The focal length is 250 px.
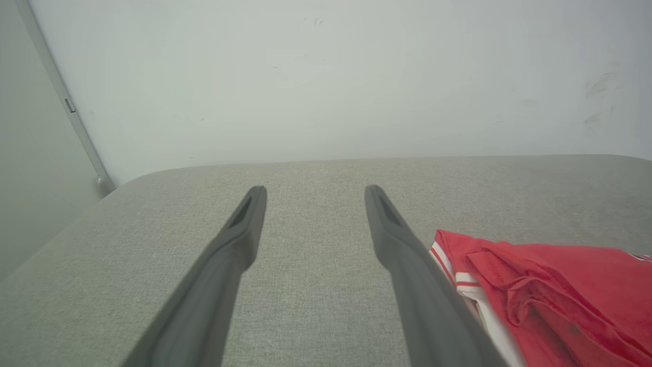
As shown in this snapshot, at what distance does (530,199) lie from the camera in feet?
1.121

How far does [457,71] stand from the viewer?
0.612 m

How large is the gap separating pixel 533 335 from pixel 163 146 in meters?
0.861

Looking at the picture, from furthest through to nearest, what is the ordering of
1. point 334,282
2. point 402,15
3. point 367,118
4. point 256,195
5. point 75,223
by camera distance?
point 367,118 → point 402,15 → point 75,223 → point 334,282 → point 256,195

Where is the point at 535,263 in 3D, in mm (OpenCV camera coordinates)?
(164, 70, 186)

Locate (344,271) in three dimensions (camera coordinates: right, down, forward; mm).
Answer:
(21, 99, 252)

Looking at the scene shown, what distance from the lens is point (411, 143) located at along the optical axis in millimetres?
703

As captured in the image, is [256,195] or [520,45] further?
[520,45]

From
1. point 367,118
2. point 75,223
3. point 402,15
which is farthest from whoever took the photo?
point 367,118

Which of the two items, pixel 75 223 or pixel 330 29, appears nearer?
pixel 75 223

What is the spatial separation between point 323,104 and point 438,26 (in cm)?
32.1

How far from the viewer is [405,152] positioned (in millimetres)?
717

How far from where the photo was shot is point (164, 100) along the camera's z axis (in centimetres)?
66.2

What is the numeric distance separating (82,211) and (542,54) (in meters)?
1.302

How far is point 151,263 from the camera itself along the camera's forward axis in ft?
0.904

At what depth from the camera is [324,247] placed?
282 millimetres

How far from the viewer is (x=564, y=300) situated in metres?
0.152

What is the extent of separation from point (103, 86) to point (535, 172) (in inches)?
39.36

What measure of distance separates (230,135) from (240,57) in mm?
210

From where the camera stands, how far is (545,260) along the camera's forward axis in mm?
195

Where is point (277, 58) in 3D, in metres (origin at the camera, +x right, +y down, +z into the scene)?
(-0.112, -0.279, 0.608)

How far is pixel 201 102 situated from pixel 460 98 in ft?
2.229

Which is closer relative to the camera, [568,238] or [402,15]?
[568,238]
